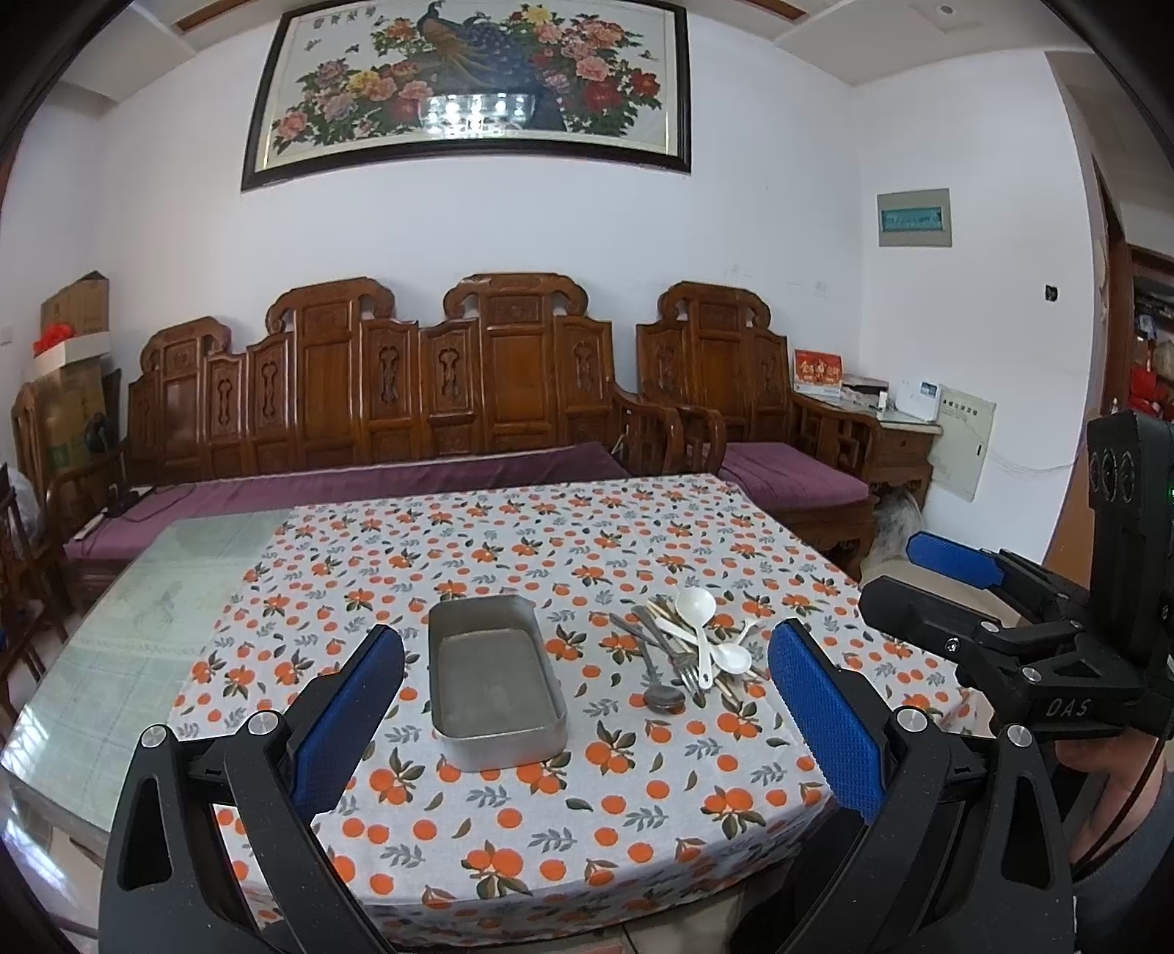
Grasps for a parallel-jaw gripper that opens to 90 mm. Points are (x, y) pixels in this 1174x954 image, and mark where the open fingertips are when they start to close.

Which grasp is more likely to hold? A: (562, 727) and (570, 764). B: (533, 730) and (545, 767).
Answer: B

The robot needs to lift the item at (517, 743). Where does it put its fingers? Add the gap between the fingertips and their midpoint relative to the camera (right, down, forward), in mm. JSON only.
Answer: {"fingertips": [[467, 735], [480, 782]], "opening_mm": 54, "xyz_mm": [-99, 227, 342]}

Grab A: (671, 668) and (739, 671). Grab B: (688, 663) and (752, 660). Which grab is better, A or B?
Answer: B

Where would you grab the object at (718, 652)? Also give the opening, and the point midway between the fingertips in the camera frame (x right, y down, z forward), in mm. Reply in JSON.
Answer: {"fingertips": [[688, 660], [754, 662]], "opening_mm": 80, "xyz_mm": [158, 190, 487]}

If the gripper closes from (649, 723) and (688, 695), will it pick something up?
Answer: Yes

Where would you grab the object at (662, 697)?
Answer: [[637, 704], [686, 702]]

